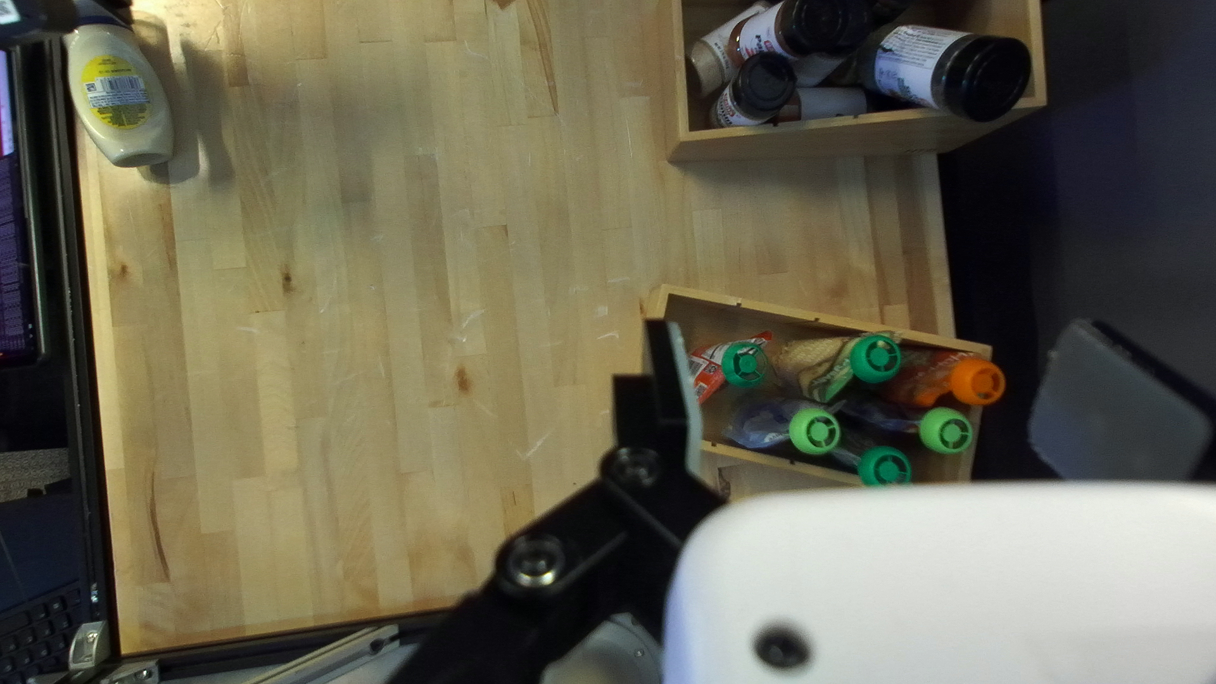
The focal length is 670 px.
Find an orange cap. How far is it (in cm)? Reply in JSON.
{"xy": [977, 379], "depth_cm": 45.0}
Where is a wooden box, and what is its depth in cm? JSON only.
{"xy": [909, 132], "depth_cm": 55.8}
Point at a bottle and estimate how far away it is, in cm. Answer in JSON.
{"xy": [120, 101], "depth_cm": 52.9}
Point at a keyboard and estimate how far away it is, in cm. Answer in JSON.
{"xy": [40, 623], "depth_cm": 55.8}
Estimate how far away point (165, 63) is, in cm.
57.3
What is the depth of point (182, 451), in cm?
56.9
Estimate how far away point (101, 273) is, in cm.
56.6
